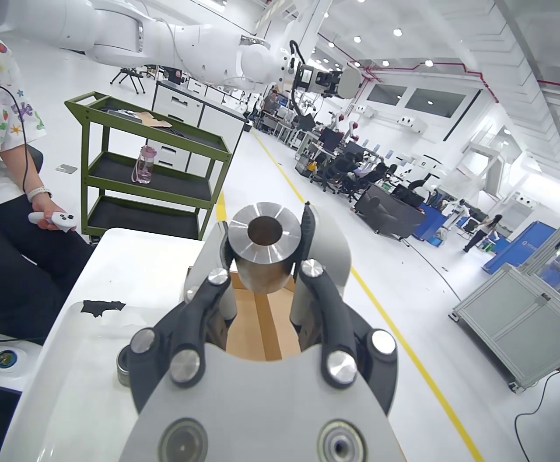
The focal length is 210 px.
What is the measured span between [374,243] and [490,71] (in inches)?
151.34

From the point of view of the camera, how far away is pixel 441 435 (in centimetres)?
101.2

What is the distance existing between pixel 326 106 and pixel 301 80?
5.886 m

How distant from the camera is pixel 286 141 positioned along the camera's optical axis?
5542 millimetres

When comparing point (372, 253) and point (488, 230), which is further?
point (488, 230)

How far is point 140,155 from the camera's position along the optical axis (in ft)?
3.622

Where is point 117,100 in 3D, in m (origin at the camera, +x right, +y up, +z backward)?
(-0.814, 0.628, -1.035)

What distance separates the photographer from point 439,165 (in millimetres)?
2698

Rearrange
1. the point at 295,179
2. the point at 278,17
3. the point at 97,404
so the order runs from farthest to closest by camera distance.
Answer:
the point at 278,17
the point at 295,179
the point at 97,404

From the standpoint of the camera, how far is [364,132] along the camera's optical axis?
5961 mm

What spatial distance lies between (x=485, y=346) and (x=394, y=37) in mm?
5874

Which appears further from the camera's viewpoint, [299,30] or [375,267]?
[299,30]

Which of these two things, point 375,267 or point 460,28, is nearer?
point 375,267

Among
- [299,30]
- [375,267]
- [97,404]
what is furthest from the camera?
[299,30]

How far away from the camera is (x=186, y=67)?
448mm

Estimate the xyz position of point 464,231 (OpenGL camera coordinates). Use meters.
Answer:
(4.627, -0.232, -4.869)

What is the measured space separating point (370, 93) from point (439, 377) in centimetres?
685.1

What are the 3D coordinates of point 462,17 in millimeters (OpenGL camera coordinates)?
(2784, 3036, -2663)

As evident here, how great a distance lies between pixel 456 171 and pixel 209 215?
5289mm

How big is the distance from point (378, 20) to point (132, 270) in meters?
6.251

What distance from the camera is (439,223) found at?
3480 millimetres

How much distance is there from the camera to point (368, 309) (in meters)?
1.661

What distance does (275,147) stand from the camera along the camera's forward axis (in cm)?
507.4
